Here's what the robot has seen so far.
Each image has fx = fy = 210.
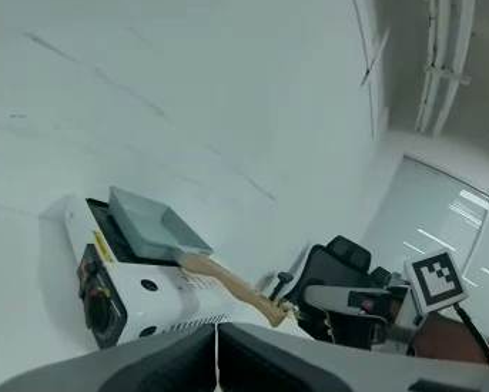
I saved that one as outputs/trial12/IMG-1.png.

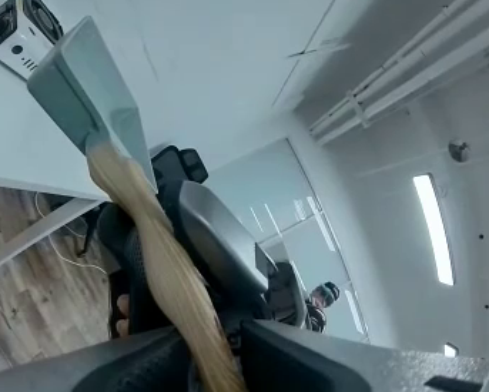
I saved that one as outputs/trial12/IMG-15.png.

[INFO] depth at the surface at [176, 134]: 181.9 centimetres
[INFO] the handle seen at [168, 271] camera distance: 7.8 centimetres
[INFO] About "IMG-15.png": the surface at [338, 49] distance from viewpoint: 169.3 centimetres
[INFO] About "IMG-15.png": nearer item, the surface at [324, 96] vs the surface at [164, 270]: the surface at [164, 270]
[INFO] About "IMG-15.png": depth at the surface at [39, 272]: 83.3 centimetres
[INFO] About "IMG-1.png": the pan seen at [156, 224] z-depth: 47.3 centimetres
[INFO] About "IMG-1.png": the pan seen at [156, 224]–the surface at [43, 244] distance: 24.4 centimetres
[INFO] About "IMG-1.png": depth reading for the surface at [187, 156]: 55.7 centimetres
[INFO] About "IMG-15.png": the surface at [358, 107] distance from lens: 200.2 centimetres
